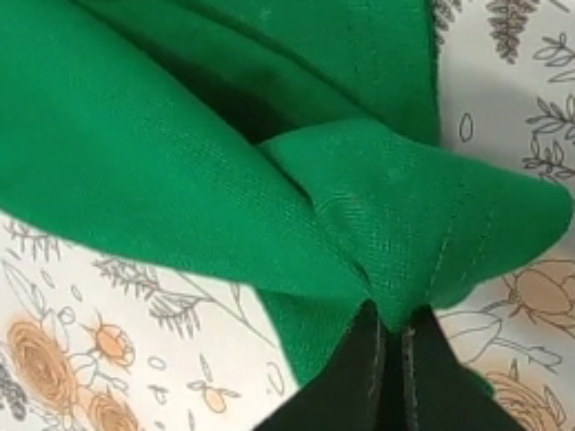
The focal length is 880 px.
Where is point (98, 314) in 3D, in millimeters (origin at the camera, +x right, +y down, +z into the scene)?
(-62, 33, 305)

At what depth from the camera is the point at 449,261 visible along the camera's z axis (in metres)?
0.140

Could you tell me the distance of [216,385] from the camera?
10.86 inches

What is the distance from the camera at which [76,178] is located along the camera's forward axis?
0.804 ft

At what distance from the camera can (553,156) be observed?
0.551ft

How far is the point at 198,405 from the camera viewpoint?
28.6cm

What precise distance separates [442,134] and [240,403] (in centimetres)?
12.4

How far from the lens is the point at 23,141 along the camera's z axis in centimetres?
25.3

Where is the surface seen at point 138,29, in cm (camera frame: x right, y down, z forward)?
(-3.7, -4.7, 22.5)

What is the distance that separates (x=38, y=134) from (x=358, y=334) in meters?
0.151

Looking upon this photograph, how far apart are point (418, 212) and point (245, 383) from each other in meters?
0.138

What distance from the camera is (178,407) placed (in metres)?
0.295

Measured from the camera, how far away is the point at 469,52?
172 mm

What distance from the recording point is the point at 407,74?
0.594 feet

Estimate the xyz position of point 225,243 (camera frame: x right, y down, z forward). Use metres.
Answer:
(-0.013, 0.006, 0.200)
